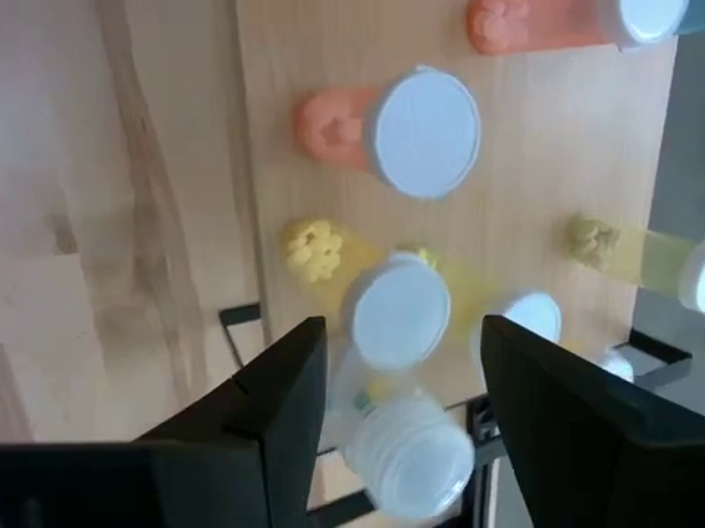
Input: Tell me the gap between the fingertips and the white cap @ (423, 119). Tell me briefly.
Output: About 4.9 centimetres from the white cap @ (423, 119).
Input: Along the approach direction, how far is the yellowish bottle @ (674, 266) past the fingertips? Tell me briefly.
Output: 6.6 centimetres forward.
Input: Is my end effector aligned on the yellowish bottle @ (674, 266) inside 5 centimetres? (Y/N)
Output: N
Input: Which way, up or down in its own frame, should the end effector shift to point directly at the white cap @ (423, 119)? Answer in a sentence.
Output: It's up in the gripper's frame.
